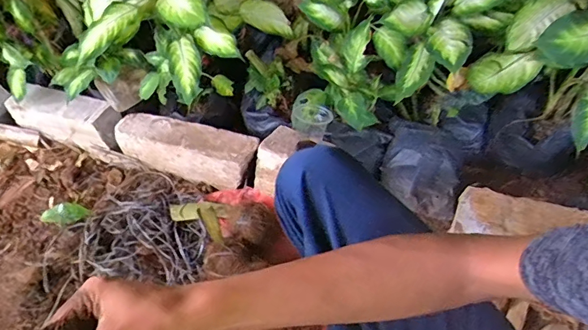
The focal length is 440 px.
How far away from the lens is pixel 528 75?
738 millimetres

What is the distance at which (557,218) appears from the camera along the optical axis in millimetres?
728

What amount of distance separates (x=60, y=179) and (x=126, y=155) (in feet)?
0.505

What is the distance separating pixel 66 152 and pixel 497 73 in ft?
2.943

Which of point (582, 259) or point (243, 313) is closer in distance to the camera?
point (582, 259)

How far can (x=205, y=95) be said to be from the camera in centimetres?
96.7

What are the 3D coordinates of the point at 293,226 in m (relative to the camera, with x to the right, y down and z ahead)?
(0.000, 0.065, 0.471)

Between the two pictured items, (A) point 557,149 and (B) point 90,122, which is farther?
(B) point 90,122

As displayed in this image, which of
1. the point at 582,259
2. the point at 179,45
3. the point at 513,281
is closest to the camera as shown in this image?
the point at 582,259

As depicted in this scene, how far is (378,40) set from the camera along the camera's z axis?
2.634 feet

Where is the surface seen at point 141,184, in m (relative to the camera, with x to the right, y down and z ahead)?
(-0.331, 0.042, 0.963)

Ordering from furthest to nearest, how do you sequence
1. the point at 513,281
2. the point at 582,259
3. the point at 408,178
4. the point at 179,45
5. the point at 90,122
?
the point at 90,122 → the point at 408,178 → the point at 179,45 → the point at 513,281 → the point at 582,259

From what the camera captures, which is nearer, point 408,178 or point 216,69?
point 408,178

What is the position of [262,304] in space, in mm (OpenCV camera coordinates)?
(-26, 115, 366)

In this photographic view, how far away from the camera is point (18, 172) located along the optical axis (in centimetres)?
99.8

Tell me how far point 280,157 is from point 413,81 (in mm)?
280

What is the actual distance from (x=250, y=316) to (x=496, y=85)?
0.631m

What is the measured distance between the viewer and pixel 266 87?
91.8cm

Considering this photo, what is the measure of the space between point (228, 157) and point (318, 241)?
0.454 meters

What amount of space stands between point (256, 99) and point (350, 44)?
236mm

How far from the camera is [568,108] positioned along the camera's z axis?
2.756ft

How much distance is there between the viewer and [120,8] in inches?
29.13

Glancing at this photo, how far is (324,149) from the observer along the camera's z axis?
488mm
